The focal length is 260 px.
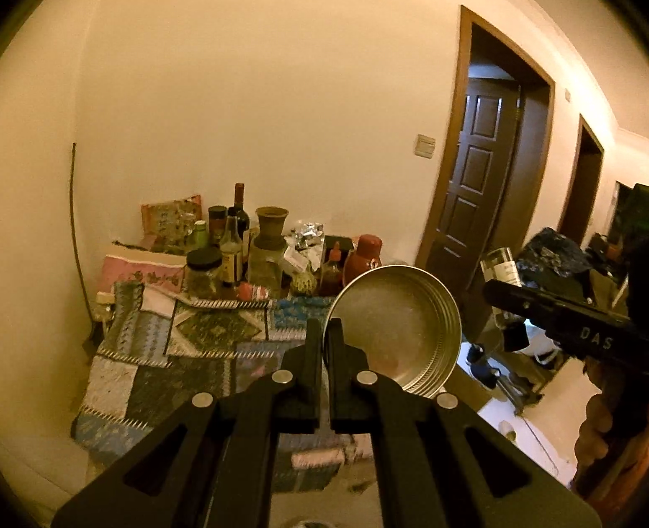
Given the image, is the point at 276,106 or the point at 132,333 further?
the point at 276,106

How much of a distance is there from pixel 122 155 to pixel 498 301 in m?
1.073

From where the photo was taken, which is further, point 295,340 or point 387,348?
point 295,340

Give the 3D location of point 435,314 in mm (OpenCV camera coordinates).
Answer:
(67, 30, 143)

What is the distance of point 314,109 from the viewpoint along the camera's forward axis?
762 millimetres

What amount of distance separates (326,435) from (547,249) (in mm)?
1750

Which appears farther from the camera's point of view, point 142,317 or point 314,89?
point 314,89

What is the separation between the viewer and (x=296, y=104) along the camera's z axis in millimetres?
741

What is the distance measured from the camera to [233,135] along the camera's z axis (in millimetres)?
746

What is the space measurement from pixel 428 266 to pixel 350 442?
196.8cm

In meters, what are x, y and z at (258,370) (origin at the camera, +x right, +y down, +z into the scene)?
(-0.135, 0.218, 0.483)

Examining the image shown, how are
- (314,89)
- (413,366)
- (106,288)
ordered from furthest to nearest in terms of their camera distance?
(314,89) > (106,288) > (413,366)

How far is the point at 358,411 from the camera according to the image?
7.1cm

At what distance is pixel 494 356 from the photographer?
1455mm

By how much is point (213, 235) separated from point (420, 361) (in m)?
0.733

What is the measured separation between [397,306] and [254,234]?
64.8 centimetres

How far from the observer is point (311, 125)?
790mm

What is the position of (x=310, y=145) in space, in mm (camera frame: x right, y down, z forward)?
(-50, -409, 824)

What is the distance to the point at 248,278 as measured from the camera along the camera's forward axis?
68.3cm

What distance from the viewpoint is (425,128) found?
2.846 ft

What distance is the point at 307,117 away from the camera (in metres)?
0.773

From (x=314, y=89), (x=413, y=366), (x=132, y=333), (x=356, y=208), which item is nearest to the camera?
(x=413, y=366)

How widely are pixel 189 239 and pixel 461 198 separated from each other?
1817mm
